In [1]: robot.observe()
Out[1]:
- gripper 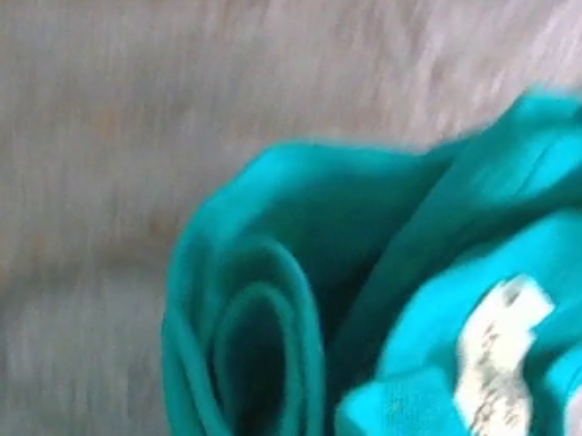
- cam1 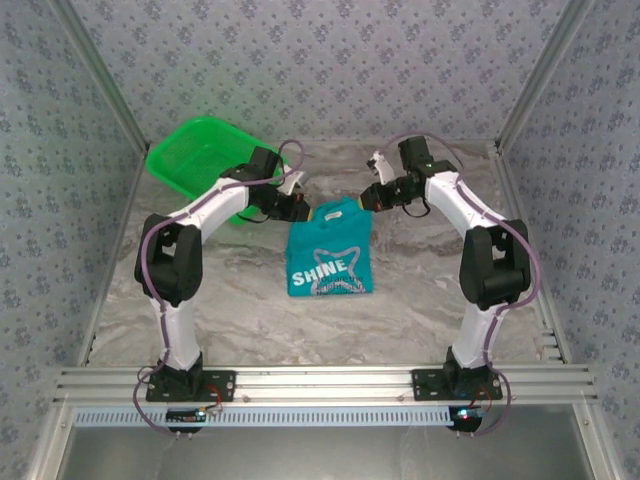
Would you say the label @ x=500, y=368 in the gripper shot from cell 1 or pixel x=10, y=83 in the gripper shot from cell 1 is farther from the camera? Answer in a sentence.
That's pixel x=10, y=83 in the gripper shot from cell 1.

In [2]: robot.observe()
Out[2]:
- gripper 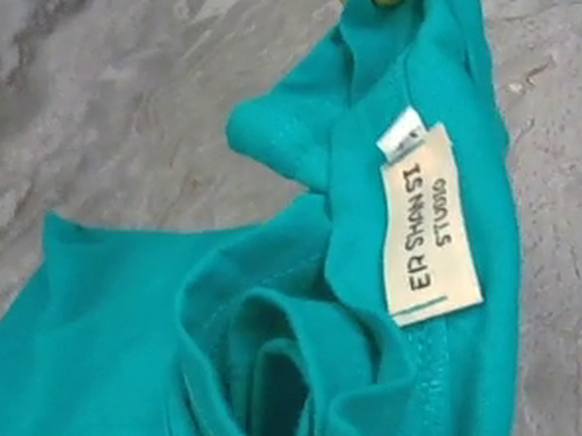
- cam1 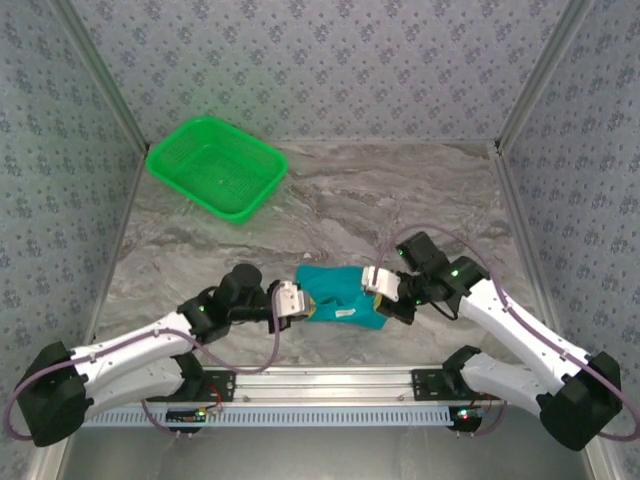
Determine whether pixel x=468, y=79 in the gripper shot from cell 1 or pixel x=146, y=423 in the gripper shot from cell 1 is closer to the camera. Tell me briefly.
pixel x=146, y=423 in the gripper shot from cell 1

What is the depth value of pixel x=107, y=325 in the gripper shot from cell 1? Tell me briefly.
Around 0.237 m.

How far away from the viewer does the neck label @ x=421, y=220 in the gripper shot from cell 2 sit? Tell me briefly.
Roughly 0.137 m.

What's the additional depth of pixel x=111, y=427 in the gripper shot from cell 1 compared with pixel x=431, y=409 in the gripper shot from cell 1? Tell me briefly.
0.122 m, approximately.

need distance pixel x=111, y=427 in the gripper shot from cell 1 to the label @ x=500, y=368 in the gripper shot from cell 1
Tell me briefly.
About 0.138 m.

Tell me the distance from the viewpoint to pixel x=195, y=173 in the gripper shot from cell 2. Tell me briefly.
About 0.338 m from the camera.

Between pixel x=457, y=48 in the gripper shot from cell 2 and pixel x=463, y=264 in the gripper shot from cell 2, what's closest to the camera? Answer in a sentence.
I'd say pixel x=463, y=264 in the gripper shot from cell 2.

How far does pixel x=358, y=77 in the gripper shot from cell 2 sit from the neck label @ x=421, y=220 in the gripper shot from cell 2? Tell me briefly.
Somewhere around 0.047 m.

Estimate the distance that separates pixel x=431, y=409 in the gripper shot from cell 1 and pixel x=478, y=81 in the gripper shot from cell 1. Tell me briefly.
Around 0.271 m, point to point.

